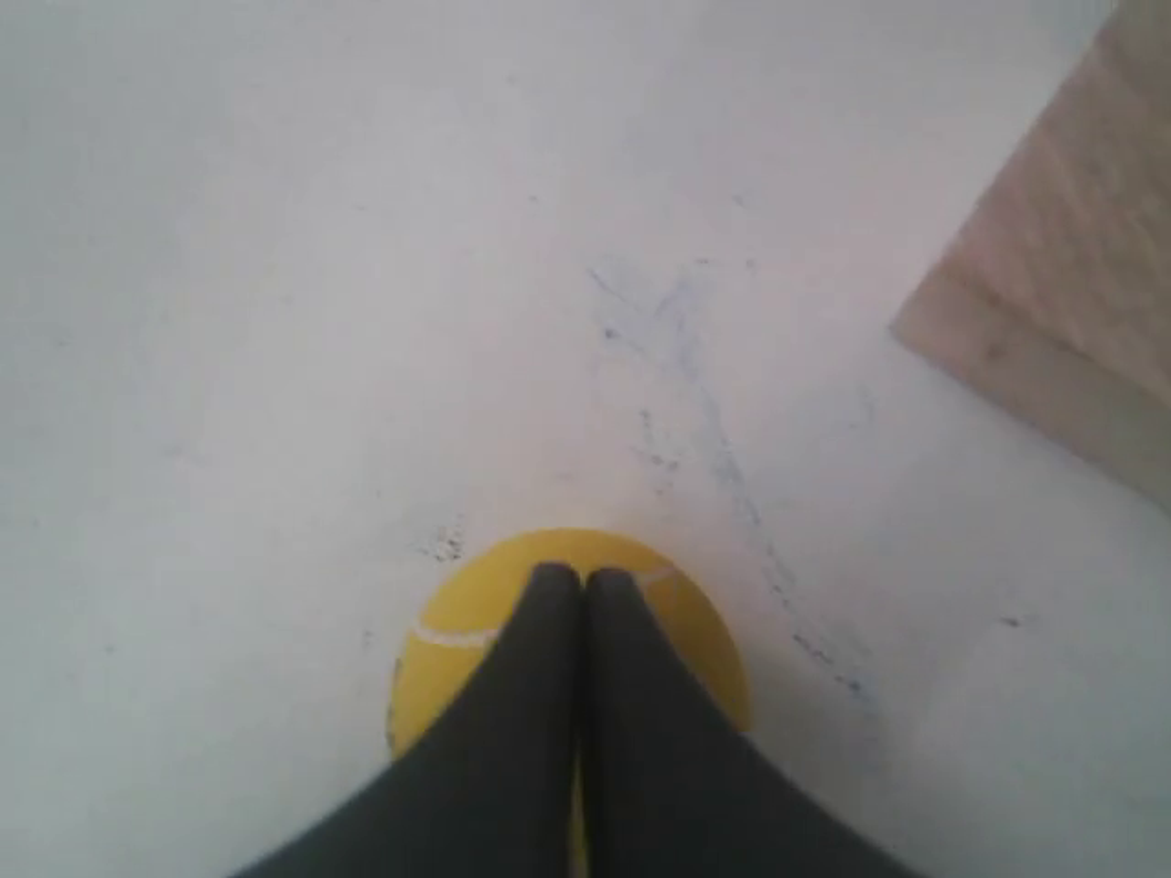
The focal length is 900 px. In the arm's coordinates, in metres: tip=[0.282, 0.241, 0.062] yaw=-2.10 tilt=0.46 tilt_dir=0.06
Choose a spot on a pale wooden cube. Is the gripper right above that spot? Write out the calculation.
Pale wooden cube: pixel (1071, 321)
Where the gripper would land: (644, 579)
Offset right in the picture ~ 0.061 m
Offset up in the picture ~ 0.043 m
Picture right, in the arm's axes = (cos(yaw), sin(yaw)) = (cos(-2.10), sin(-2.10)) = (-0.505, -0.863)
Picture up, in the arm's axes = (-sin(yaw), cos(yaw)) = (0.863, -0.505)
Move = offset right * picture right + offset up * picture up = 0.061 * (-0.505, -0.863) + 0.043 * (0.863, -0.505) = (0.006, -0.074) m
Target = tip + move = (0.282, 0.241) + (0.006, -0.074) = (0.288, 0.167) m
Length of the move = sqrt(0.006**2 + (-0.074)**2) = 0.074 m
Lined up (within 0.02 m)? 0.074 >= 0.02, so no
